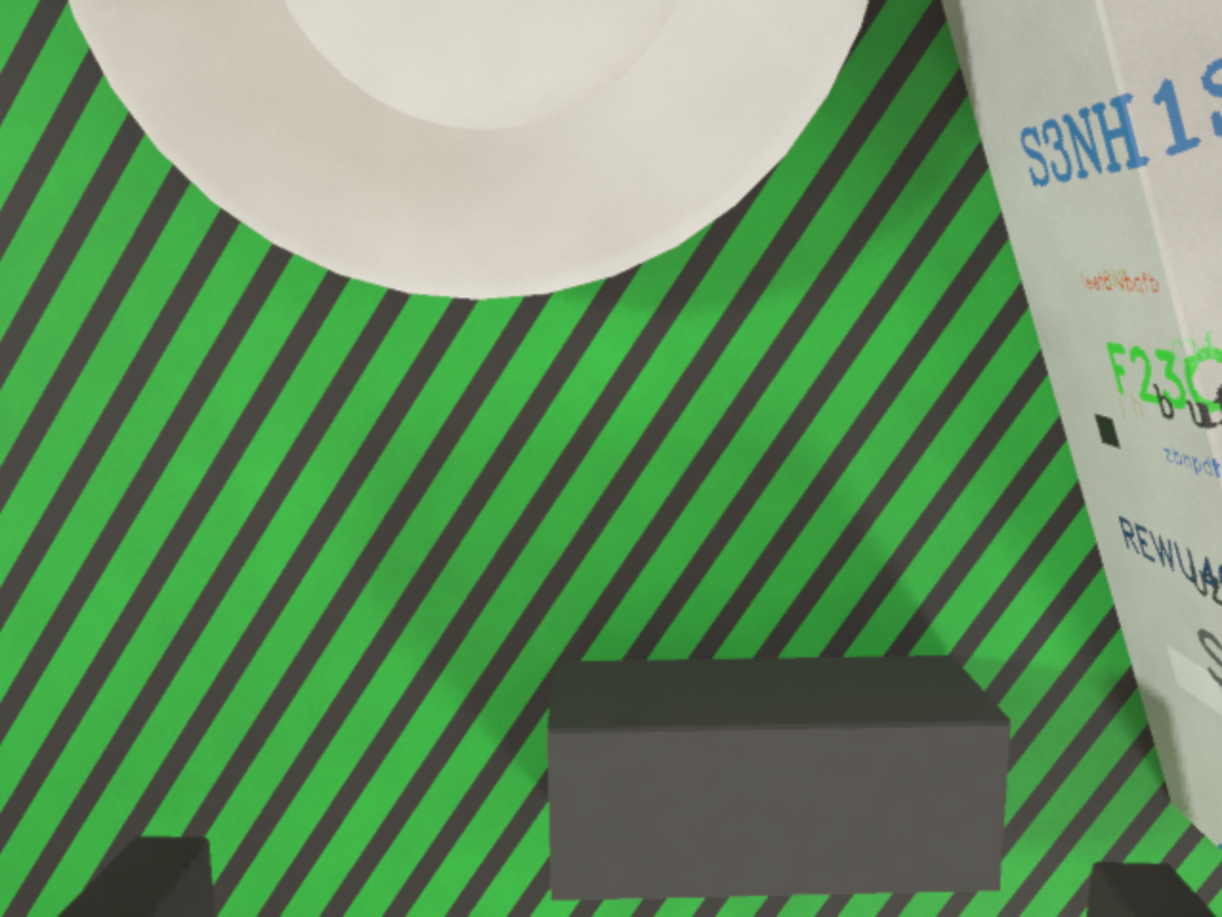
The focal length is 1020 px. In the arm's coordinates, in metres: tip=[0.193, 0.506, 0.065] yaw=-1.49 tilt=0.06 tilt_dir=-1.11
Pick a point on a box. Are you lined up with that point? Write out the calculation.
Box: pixel (774, 778)
Spot straight below the gripper: (622, 553)
Offset right in the picture ≈ 0.031 m
Offset up in the picture ≈ -0.038 m
Picture right, in the arm's axes = (cos(yaw), sin(yaw)) = (cos(-1.49), sin(-1.49)) = (0.081, -0.997)
Picture up, in the arm's axes = (-sin(yaw), cos(yaw)) = (0.997, 0.081)
Move = offset right · picture right + offset up · picture up = 0.031 · (0.081, -0.997) + (-0.038) · (0.997, 0.081) = (-0.035, -0.034) m
New position = tip + move = (0.193, 0.506) + (-0.035, -0.034) = (0.158, 0.472) m
Distance to move = √((-0.035)² + (-0.034)²) = 0.049 m
Lined up (within 0.02 m)? 0.049 ≥ 0.02, so no
